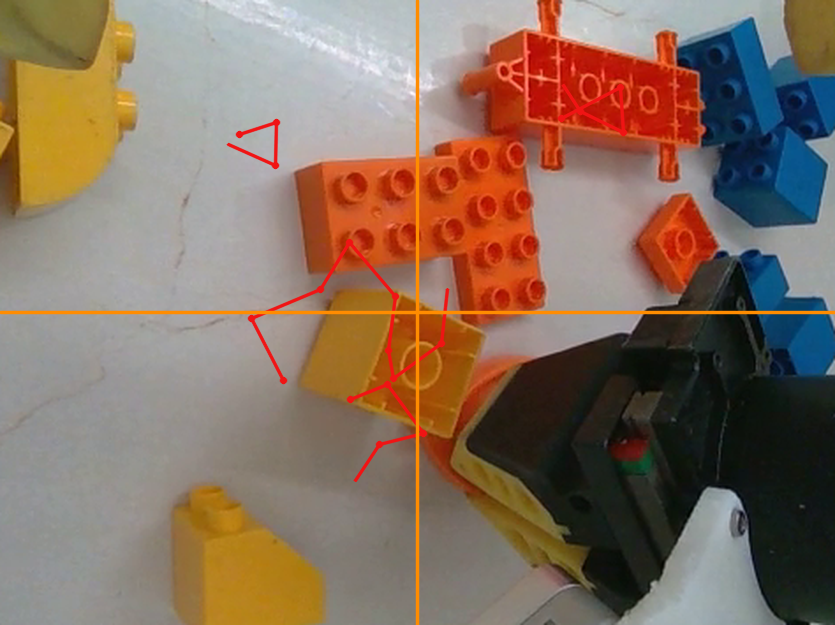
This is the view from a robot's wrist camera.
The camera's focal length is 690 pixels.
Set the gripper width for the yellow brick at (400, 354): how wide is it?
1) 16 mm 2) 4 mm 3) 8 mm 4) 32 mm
4) 32 mm
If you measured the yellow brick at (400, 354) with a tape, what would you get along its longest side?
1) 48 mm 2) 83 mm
1) 48 mm
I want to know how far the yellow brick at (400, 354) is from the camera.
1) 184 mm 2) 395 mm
1) 184 mm
